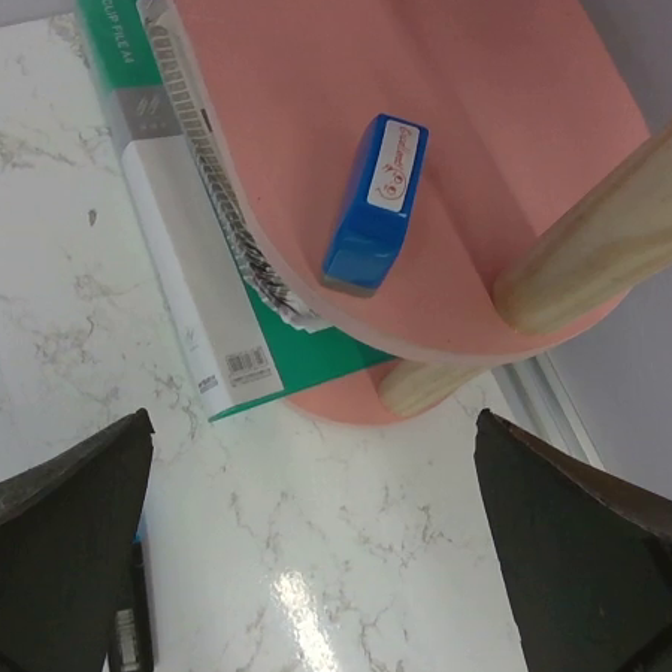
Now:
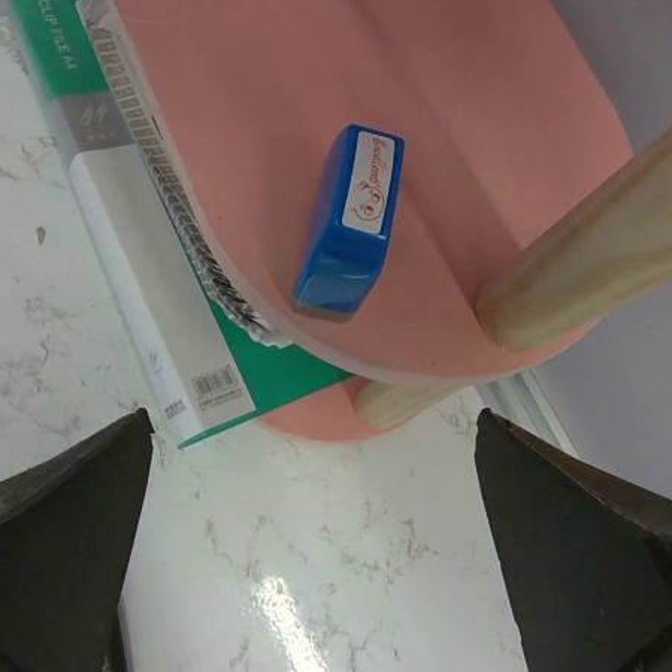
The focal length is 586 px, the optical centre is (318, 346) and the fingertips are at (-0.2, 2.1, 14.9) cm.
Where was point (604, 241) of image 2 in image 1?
[606, 225]
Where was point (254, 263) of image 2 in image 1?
[288, 241]
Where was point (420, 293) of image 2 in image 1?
[440, 275]
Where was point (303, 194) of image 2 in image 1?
[336, 179]
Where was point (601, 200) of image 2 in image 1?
[604, 187]
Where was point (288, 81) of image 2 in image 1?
[327, 75]
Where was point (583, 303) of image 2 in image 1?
[589, 286]
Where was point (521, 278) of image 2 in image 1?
[533, 262]
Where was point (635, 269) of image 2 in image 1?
[634, 252]
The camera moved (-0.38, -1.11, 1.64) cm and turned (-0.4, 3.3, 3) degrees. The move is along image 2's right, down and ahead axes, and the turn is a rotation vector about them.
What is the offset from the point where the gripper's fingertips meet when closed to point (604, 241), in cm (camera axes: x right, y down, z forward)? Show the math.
Match in image 1: (606, 225)
Lens distortion: small
With the camera's turn undone = (606, 225) rotated by (0.4, -3.3, -3) degrees = (559, 210)
Disparity in x = 559 − 604 = -45 px
Pixels from centre = 559 − 318 = 241 px
Depth = (focal length × move right − pixels from centre × move ahead) / disparity = (586 × (-0.38) − 241 × 1.64) / (-45) = (-222.68 − 395.24) / (-45) = -617.92 / (-45) = 13.7 cm
Right of the camera = (x − centre x) × depth / focal length = (604 − 318) × 13.7 / 586 = 6.7 cm
Down from the camera = (y − centre y) × depth / focal length = (241 − 346) × 13.7 / 586 = -2.5 cm
Offset = (right, down, depth) − fingertips = (6.7, -2.5, 13.7) − (-0.2, 2.1, 14.9) = (6.9, -4.6, -1.2) cm
Would the fingertips close on that exact spot? no
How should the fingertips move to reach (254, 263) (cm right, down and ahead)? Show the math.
Match in image 1: (288, 241)
Lens distortion: small
With the camera's turn undone = (288, 241) rotated by (0.4, -3.3, -3) degrees = (248, 239)
Disparity in y = 239 − 263 = -24 px
Pixels from centre = 239 − 346 = -107 px
Depth = (focal length × move down − pixels from centre × move ahead) / disparity = (586 × (-1.11) − (-107) × 1.64) / (-24) = (-650.46 − (-175.48)) / (-24) = -474.98 / (-24) = 19.8 cm
Right of the camera = (x − centre x) × depth / focal length = (254 − 318) × 19.8 / 586 = -2.2 cm
Down from the camera = (y − centre y) × depth / focal length = (263 − 346) × 19.8 / 586 = -2.8 cm
Offset = (right, down, depth) − fingertips = (-2.2, -2.8, 19.8) − (-0.2, 2.1, 14.9) = (-2.0, -4.9, 4.9) cm
Would the fingertips close on that exact spot? no
